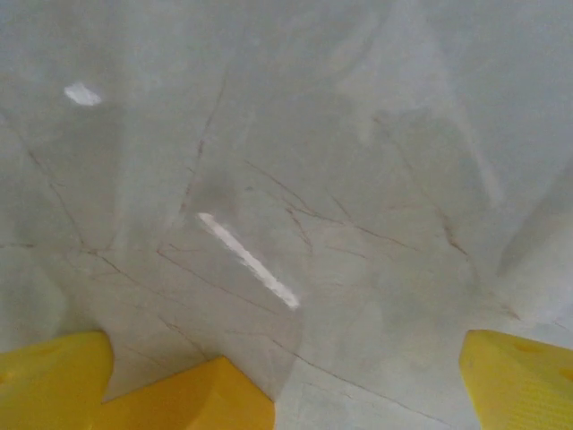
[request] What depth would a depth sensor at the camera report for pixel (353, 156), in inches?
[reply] 2.7 inches
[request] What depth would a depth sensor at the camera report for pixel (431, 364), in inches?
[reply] 4.2 inches
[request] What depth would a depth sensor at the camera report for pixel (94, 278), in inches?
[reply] 3.1 inches
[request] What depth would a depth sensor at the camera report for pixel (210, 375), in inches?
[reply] 3.6 inches
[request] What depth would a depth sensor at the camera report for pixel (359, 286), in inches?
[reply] 3.4 inches
